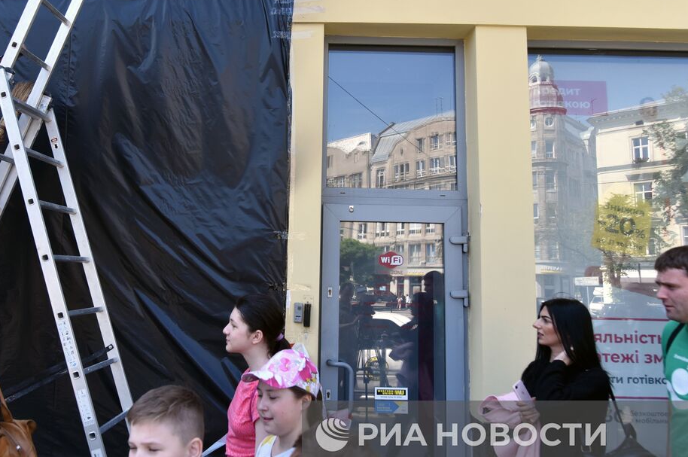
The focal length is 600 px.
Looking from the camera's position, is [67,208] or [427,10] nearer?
[67,208]

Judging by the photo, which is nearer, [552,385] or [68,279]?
[552,385]

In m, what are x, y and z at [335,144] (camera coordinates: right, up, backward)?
(-0.07, 0.59, -4.18)

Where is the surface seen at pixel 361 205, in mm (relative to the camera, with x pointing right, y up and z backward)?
(113, 153, -4063)

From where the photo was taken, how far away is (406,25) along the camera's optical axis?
4.06 metres

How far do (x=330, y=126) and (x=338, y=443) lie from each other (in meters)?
2.22

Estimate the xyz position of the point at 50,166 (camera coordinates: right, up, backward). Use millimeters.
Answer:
(-1862, 392, -3689)

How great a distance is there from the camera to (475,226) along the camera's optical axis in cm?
399

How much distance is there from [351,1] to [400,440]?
2.91 metres

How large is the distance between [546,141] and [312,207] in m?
1.73

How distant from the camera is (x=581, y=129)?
433 centimetres

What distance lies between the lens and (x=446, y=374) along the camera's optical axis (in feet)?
12.9

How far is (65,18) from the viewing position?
304 centimetres

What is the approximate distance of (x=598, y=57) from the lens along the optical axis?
4.41 m

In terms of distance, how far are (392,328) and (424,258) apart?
512 millimetres

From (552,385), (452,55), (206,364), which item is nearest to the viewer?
(552,385)

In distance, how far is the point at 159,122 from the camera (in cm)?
383

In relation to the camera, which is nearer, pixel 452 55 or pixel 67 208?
pixel 67 208

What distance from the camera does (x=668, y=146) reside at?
14.3ft

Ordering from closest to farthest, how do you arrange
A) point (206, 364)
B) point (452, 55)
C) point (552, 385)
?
1. point (552, 385)
2. point (206, 364)
3. point (452, 55)

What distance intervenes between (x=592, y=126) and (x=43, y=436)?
165 inches

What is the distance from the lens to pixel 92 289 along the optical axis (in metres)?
3.30

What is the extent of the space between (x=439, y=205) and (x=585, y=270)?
1.07m
